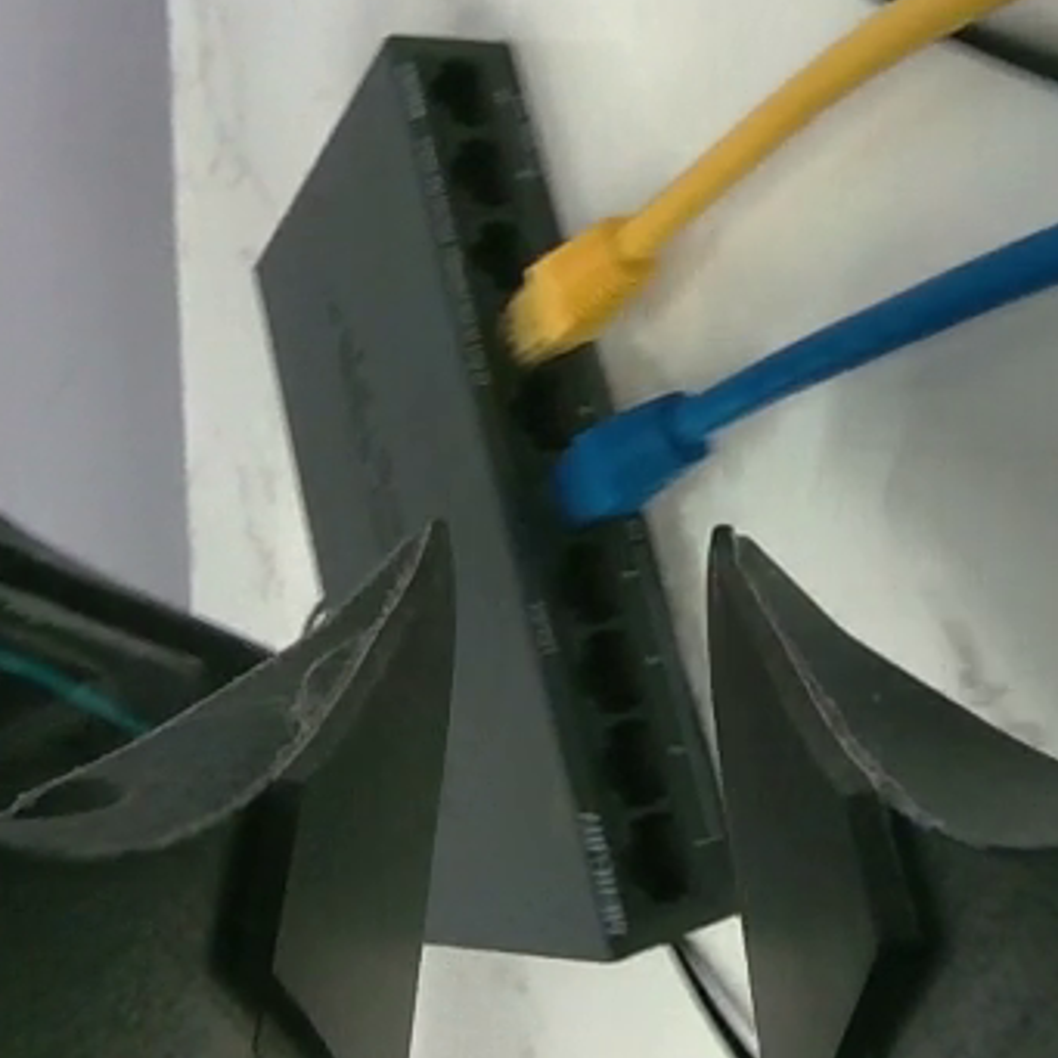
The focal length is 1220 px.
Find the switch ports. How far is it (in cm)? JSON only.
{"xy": [600, 594], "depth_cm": 19.7}
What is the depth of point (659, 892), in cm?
18.4
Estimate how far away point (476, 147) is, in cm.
21.7
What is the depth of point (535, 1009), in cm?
26.8
